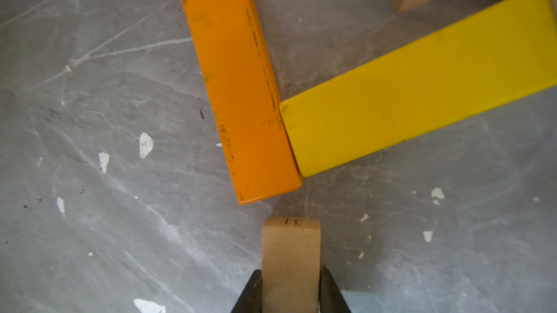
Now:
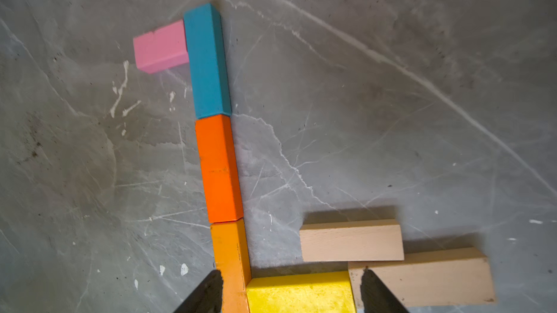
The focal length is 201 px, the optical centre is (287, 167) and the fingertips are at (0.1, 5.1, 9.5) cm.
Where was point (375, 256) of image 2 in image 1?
out of view
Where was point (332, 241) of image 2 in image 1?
out of view
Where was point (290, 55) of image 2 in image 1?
out of view
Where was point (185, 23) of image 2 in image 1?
out of view
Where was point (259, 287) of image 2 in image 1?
[313, 87]
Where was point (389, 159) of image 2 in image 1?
out of view
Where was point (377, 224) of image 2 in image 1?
out of view
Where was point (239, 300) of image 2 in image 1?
[268, 139]
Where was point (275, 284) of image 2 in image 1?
[347, 74]
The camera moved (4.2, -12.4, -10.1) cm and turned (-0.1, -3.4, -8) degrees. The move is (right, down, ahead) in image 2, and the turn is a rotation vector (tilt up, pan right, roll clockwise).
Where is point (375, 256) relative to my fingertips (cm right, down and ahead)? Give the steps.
In image 1: out of view, so can't triangulate
Depth ~ 15.2 cm
Right of the camera ~ 6.7 cm
Down from the camera ~ 6.3 cm
Offset = (right, down, depth) - fingertips = (6.7, 6.3, 15.2) - (0.1, 5.1, 9.5) = (6.6, 1.2, 5.7) cm
Between the fingers? no
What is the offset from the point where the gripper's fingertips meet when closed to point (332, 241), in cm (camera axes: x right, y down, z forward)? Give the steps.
In image 1: out of view, so can't triangulate
Depth ~ 15.9 cm
Right of the camera ~ 3.6 cm
Down from the camera ~ 5.4 cm
Offset = (right, down, depth) - fingertips = (3.6, 5.4, 15.9) - (0.1, 5.1, 9.5) = (3.5, 0.3, 6.4) cm
Between the fingers? no
